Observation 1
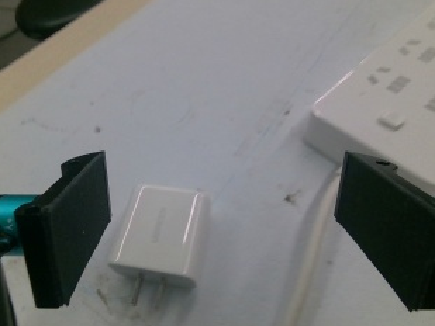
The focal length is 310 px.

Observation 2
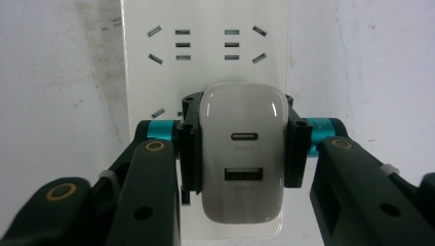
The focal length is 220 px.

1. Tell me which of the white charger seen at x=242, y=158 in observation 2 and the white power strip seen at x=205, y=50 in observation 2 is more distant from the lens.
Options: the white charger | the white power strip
the white power strip
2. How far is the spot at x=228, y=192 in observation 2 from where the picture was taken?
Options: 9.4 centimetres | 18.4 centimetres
9.4 centimetres
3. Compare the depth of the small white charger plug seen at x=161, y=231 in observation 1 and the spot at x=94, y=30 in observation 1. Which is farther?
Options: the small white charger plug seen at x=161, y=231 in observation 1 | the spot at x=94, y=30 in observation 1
the spot at x=94, y=30 in observation 1
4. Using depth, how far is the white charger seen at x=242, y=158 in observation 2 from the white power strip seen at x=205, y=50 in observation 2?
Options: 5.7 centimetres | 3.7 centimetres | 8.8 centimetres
5.7 centimetres
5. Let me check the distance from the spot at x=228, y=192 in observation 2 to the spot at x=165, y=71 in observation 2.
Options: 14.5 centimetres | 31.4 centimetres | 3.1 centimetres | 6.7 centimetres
6.7 centimetres
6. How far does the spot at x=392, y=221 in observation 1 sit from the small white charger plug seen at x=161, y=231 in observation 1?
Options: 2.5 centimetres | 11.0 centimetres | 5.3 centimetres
11.0 centimetres
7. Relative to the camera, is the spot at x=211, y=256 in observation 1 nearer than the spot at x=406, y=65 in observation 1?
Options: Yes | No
Yes
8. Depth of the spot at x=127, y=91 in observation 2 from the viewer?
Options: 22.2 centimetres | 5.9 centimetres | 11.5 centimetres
11.5 centimetres
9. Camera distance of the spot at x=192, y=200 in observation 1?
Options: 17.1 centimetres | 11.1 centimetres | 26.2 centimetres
17.1 centimetres
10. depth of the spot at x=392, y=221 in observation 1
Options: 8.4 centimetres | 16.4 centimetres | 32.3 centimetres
8.4 centimetres
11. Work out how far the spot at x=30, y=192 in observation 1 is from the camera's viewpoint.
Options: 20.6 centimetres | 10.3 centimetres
20.6 centimetres
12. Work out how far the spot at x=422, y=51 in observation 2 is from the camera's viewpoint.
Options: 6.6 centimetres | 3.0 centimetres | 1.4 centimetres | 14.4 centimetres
14.4 centimetres
